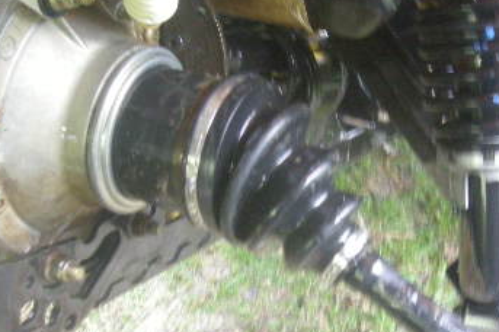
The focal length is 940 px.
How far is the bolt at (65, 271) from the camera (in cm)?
60.5
